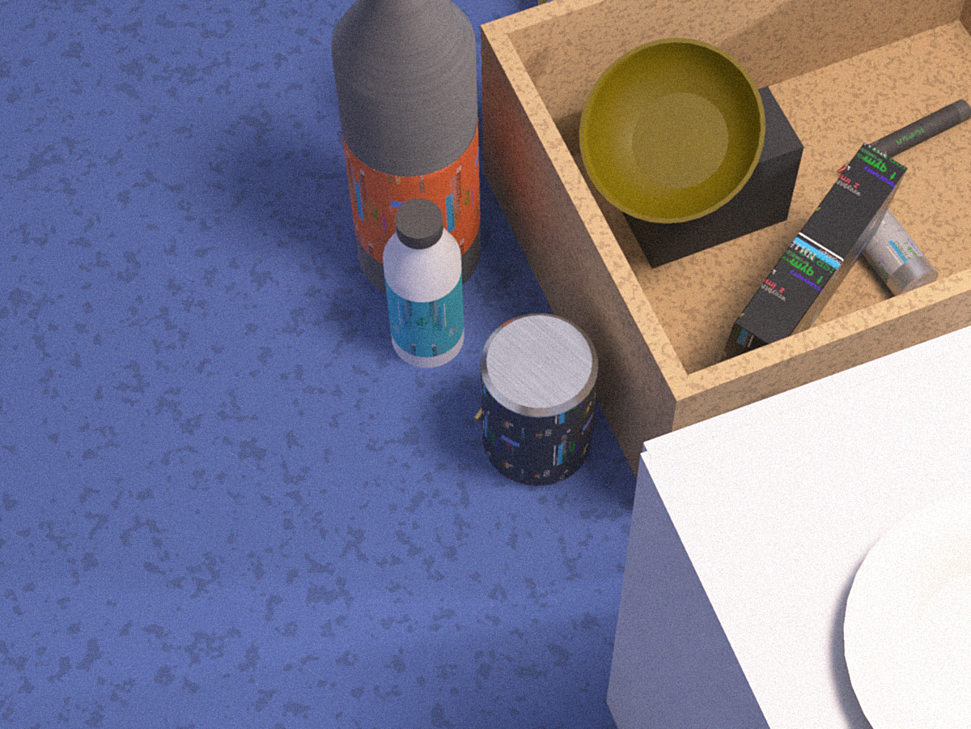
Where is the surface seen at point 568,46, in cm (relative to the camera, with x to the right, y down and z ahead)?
(5.6, -21.4, 127.7)

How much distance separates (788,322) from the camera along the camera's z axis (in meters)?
1.189

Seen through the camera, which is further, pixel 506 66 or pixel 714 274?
pixel 714 274

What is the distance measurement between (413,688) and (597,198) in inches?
15.32

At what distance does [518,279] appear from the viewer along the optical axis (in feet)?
4.418

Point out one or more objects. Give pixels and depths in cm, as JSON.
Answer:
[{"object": "can", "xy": [538, 398], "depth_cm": 117.7}, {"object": "box", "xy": [819, 254], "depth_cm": 121.0}]

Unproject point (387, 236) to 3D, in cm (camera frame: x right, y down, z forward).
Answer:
(-6.5, -8.5, 127.1)

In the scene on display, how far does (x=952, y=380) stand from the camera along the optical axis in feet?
2.956

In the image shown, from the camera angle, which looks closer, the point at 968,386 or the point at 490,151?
the point at 968,386

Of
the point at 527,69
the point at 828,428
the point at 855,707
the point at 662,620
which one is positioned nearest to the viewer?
the point at 855,707

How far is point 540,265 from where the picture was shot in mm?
1321

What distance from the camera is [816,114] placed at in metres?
1.409

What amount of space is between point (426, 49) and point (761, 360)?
0.269 m

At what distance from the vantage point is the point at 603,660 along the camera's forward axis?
1210 millimetres

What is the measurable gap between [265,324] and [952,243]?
19.35 inches

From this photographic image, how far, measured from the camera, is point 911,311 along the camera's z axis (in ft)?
3.722

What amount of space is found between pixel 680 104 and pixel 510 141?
0.383ft

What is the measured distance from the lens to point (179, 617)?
1227 millimetres
